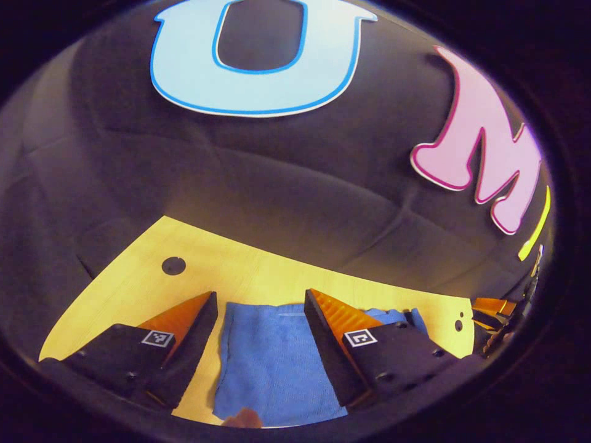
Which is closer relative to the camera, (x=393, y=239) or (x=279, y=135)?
(x=279, y=135)

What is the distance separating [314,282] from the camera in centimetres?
47.9

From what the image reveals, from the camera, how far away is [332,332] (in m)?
0.093

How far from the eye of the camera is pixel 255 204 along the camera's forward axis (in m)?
0.348

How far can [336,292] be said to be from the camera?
1.560 feet

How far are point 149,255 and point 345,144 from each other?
51.2 cm

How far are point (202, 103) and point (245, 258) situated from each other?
0.408 meters

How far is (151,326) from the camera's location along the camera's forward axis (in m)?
0.073

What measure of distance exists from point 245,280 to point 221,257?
92 millimetres

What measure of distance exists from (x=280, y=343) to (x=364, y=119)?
0.440 meters

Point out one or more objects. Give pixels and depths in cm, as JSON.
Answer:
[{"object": "blue knit garment", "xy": [265, 363], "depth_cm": 27.0}, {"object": "pale wooden table", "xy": [136, 289], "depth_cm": 31.6}]

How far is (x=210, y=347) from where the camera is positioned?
0.282 meters

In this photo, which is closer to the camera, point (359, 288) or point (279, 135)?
point (279, 135)

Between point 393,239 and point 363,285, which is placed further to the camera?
point 363,285

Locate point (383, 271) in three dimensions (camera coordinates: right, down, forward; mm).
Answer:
(236, 143, 464)

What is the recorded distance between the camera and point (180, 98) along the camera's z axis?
0.187 meters

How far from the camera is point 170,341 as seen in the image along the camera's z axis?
0.060 metres

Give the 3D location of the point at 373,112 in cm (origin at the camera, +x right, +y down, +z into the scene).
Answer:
(10.2, -14.7, 19.2)
